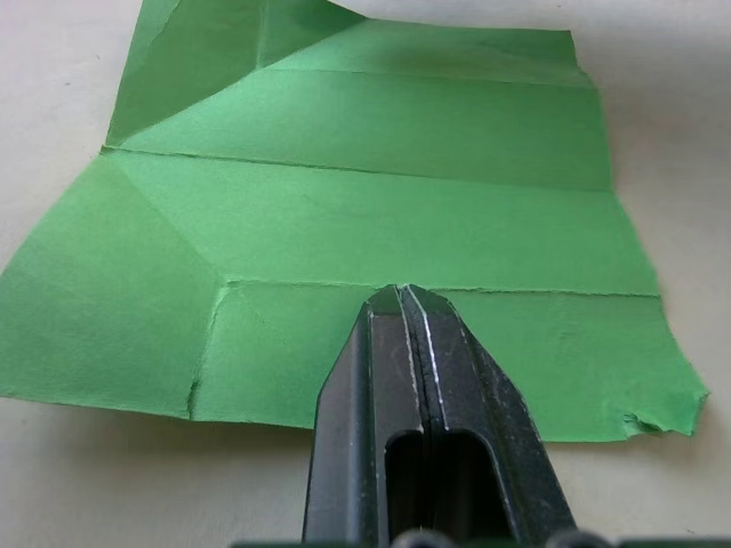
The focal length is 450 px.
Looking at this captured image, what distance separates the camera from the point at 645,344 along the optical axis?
0.102 metres

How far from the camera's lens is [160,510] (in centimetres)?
8.0

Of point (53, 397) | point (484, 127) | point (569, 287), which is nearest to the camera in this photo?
point (53, 397)

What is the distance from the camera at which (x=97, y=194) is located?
11.1cm

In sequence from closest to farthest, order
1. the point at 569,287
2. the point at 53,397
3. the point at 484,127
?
the point at 53,397
the point at 569,287
the point at 484,127

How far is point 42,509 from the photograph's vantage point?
0.079 m

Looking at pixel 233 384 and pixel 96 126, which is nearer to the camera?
pixel 233 384

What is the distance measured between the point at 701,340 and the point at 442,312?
2.71 inches

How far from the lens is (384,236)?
115 millimetres

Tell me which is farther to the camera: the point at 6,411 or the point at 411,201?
the point at 411,201

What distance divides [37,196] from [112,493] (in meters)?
0.074

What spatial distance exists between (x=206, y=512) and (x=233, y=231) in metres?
0.062

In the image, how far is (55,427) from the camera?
3.24 inches

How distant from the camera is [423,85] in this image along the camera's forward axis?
0.471 ft

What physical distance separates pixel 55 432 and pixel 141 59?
0.111 m

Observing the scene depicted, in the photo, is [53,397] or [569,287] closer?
[53,397]

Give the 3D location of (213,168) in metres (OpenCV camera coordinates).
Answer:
(-0.042, -0.029, 0.124)

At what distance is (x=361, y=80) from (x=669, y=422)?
123mm

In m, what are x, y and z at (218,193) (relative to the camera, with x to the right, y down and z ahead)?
(-0.039, -0.021, 0.118)

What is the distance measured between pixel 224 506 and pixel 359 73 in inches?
4.97

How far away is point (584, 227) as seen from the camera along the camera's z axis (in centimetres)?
12.0

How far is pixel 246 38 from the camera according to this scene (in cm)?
14.1

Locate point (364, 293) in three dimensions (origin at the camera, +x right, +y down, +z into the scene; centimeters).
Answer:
(0.0, 0.5, 10.4)
